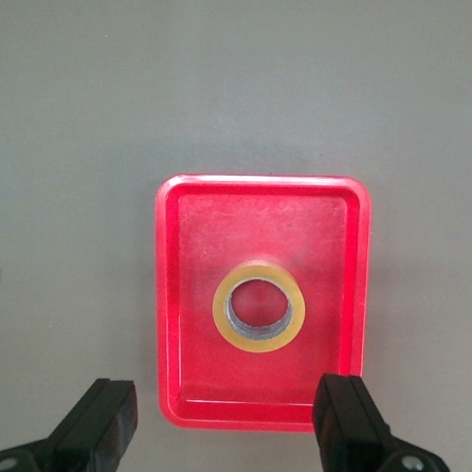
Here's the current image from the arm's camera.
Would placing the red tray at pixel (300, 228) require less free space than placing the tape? No.
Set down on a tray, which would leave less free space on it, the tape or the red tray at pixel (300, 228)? The red tray.
